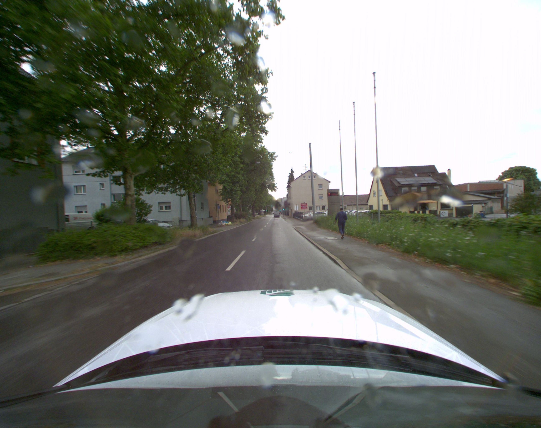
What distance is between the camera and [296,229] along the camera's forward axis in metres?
19.1

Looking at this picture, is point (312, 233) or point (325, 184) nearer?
point (312, 233)

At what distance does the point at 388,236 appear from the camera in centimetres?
842

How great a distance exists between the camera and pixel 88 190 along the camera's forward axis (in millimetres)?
26372

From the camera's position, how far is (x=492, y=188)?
59.8 metres

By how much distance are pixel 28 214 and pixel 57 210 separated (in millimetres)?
1590

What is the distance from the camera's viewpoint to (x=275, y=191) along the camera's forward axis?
63.8 metres

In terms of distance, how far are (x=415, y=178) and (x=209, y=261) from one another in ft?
149

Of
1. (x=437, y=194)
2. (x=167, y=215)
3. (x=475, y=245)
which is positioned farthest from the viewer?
(x=437, y=194)

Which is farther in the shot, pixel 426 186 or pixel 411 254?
pixel 426 186

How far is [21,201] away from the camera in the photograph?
11.5 metres

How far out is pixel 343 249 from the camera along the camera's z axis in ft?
25.4

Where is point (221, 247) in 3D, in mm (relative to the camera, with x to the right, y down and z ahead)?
(-2454, 1602, 9476)

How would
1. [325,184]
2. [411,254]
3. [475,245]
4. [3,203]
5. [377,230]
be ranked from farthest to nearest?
[325,184] > [3,203] > [377,230] > [411,254] > [475,245]

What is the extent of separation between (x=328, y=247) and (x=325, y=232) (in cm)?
600

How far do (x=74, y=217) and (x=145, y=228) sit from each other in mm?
14986

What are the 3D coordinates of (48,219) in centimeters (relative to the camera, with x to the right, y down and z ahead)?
(-1440, 42, 1289)

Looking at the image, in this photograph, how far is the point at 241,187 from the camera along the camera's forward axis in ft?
97.0

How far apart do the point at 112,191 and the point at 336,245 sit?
3004 cm

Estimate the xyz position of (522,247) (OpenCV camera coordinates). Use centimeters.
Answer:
(557, 76, 455)

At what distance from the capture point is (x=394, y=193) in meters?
38.5

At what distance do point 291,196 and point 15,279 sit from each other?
171ft

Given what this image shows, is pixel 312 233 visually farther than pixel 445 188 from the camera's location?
No
